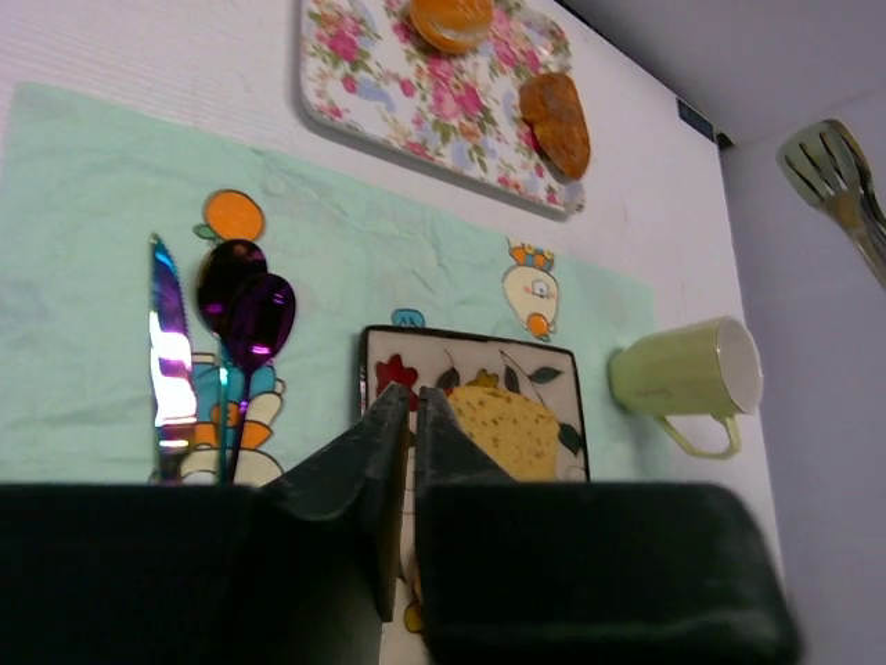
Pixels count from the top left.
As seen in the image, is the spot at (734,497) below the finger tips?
Yes.
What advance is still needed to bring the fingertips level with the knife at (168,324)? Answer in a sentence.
For the fingertips to be even with the knife at (168,324), the arm must advance 10.2 centimeters.
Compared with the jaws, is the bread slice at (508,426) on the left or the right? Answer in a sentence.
To bring the tool in line with the bread slice at (508,426), nudge it right.
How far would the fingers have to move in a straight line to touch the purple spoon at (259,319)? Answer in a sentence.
Measured at the fingertips, my distance to the purple spoon at (259,319) is 17.0 centimeters.
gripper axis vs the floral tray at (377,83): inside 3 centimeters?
No.
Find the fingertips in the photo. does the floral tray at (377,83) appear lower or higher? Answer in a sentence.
The floral tray at (377,83) is higher in the photo.
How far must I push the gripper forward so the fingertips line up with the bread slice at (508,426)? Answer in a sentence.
Looking down the gripper's axis, the fingertips are behind the bread slice at (508,426) by 11.2 centimeters.
